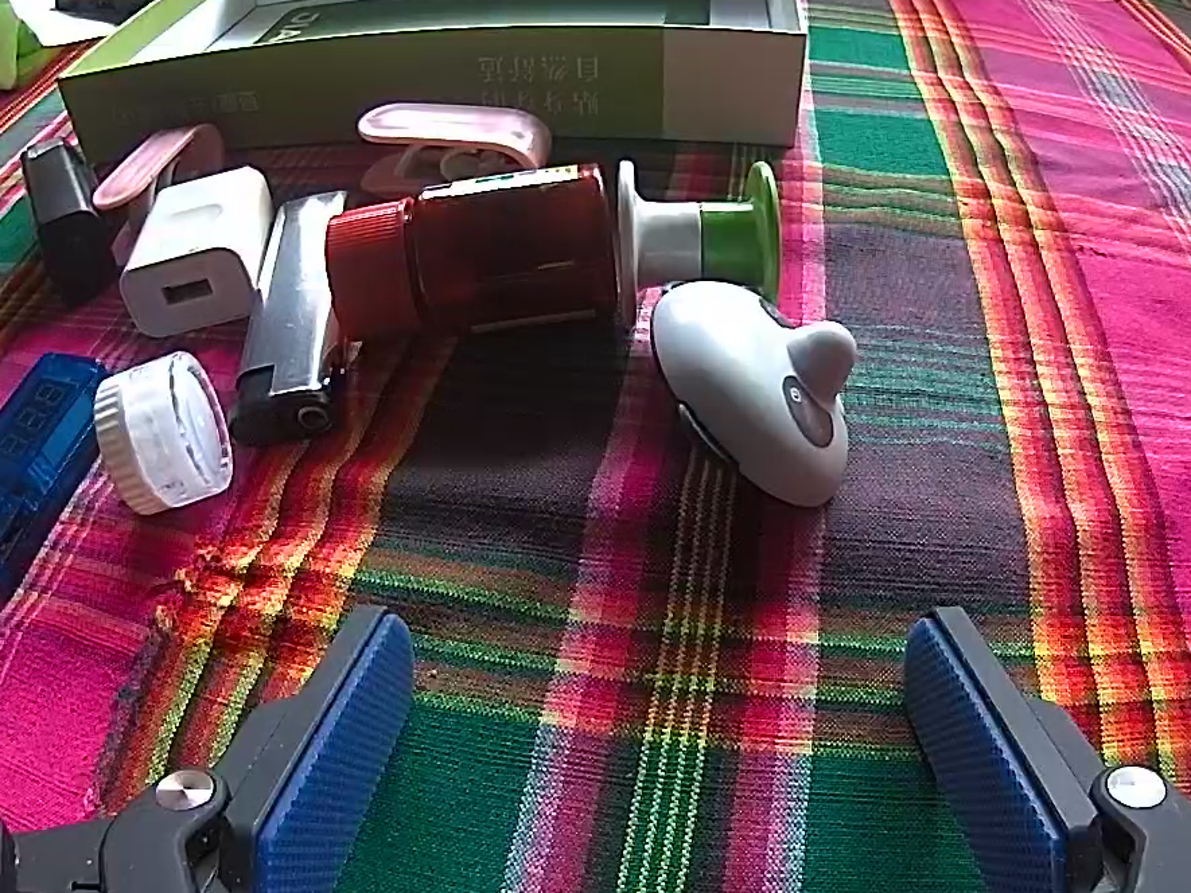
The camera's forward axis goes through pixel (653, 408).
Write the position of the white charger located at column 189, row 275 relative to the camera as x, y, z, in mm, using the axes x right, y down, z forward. (-104, -30, 164)
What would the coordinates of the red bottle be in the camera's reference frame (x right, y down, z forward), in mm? (-28, -30, 151)
